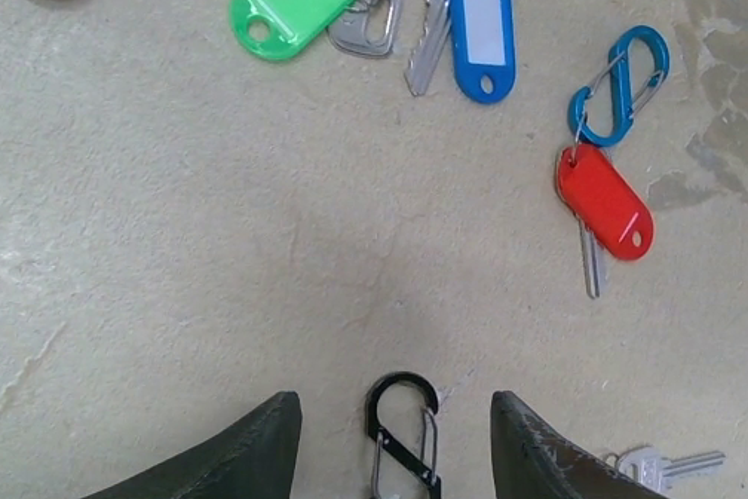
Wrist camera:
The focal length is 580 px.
how far do I still have to push forward to be even with the blue-tagged key at (483, 15)
[m] Tell me briefly. 0.107m ahead.
Side offset from my fingertips to the blue-tagged key at (483, 15)? [m] Tell me briefly. About 0.027m right.
State whether the blue clip at (628, 103) appears left or right of the gripper. Tell me briefly. Should be right.
Say whether the red-tagged key at (594, 192) is less than 0.2m from the pincer tips. (yes/no) Yes.
What advance is still needed to bring the fingertips level with the blue clip at (628, 103)? [m] Tell me briefly. 0.104m more.
